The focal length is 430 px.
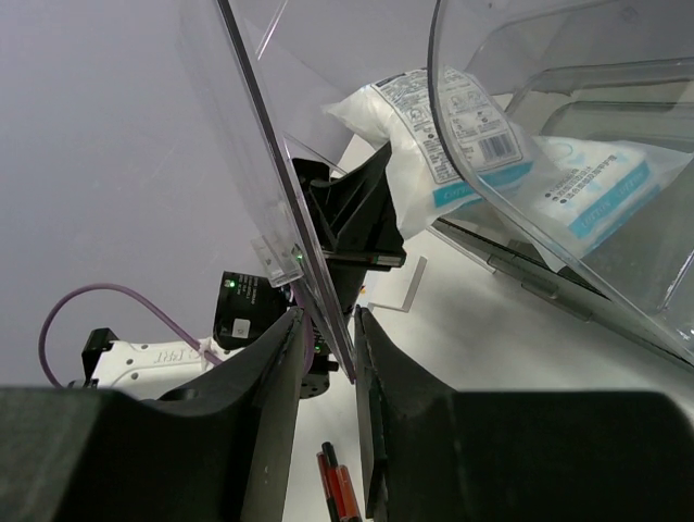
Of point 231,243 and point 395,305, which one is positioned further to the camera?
point 231,243

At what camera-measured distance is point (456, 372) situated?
17.98 inches

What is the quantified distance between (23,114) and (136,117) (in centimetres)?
18.0

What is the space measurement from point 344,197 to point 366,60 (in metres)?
0.547

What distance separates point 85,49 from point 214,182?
318 millimetres

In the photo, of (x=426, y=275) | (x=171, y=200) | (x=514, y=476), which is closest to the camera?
(x=514, y=476)

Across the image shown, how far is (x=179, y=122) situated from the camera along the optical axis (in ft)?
2.800

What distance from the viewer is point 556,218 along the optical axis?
229 millimetres

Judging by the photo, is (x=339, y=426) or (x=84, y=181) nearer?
(x=339, y=426)

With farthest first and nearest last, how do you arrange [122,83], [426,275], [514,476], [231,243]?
[231,243] > [122,83] > [426,275] > [514,476]

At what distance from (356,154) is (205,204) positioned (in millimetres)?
341

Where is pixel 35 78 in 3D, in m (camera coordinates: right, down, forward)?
(-0.545, -0.318, 0.741)

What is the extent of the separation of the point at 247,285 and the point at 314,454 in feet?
1.102

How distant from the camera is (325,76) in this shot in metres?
0.934

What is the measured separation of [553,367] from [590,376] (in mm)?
33

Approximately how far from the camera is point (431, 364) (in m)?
0.490

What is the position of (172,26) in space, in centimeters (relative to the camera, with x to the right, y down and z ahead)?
(-33.1, -44.3, 80.5)

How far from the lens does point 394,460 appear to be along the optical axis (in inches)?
2.58

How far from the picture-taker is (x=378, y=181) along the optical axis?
283 mm

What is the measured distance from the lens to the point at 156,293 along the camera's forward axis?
3.024 ft

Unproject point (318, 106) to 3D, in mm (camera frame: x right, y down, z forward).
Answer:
(-63, -347, 956)

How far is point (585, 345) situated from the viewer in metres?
0.360
